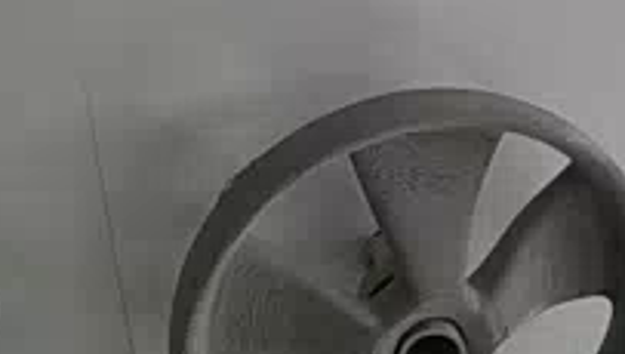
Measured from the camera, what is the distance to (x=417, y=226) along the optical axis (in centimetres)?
37.4

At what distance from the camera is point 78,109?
16.96 inches

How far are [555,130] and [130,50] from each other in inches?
10.22

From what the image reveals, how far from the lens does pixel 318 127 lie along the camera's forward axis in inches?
13.39

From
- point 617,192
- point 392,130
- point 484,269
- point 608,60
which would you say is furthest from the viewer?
point 608,60

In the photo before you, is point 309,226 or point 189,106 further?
point 309,226

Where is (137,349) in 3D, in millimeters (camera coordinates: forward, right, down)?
(500, -131, 127)

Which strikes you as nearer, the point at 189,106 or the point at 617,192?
the point at 617,192

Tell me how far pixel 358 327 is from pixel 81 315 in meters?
0.22

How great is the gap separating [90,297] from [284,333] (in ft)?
0.55

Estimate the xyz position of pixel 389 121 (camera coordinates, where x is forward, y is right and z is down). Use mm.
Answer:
(328, 37, -28)

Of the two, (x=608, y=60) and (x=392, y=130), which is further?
(x=608, y=60)

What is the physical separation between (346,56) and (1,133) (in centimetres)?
23.5

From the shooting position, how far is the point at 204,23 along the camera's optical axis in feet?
1.37

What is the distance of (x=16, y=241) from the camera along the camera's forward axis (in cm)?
46.2

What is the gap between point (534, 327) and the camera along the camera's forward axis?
51.7 centimetres

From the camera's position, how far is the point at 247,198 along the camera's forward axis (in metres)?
0.33

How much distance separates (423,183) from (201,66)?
0.536 feet

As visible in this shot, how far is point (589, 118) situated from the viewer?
460mm

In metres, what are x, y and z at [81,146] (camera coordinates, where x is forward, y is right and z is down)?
(0.440, -0.156, -0.021)

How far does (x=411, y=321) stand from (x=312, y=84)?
16.2cm

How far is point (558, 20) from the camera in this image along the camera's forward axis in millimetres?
433

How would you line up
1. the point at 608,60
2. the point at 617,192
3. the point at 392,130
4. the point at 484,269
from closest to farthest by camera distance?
1. the point at 392,130
2. the point at 617,192
3. the point at 484,269
4. the point at 608,60
